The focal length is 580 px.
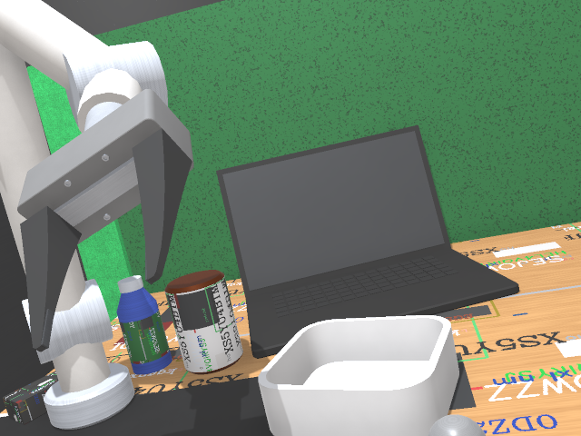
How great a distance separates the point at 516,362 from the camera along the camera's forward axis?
0.555m

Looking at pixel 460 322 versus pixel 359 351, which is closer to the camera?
pixel 359 351

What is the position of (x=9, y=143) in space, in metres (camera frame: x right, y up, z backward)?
(-0.271, 0.071, -0.555)

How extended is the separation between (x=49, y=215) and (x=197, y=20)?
693 mm

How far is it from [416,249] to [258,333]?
0.329 metres

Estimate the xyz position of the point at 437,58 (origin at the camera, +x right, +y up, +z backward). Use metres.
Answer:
(0.243, 0.264, -0.954)

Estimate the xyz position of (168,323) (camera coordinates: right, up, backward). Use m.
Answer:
(-0.194, -0.168, -0.914)

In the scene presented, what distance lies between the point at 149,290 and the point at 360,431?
73.3 centimetres

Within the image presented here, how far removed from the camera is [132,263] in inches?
44.11

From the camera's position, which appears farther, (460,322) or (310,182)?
(310,182)

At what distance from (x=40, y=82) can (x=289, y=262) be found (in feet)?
3.800

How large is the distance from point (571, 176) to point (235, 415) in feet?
2.302

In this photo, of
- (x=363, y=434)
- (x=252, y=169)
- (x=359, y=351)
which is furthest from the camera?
(x=252, y=169)

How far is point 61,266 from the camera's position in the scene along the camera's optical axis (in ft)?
1.253

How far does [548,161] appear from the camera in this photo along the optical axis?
3.148 feet

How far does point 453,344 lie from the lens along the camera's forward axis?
0.548 metres

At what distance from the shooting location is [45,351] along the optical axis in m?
0.605

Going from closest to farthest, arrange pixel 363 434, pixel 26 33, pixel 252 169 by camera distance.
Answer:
pixel 363 434 < pixel 26 33 < pixel 252 169

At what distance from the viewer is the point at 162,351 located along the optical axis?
0.736 m

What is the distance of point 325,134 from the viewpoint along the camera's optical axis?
39.75 inches

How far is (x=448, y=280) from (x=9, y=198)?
0.554 metres

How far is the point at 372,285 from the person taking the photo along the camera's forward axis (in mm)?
838
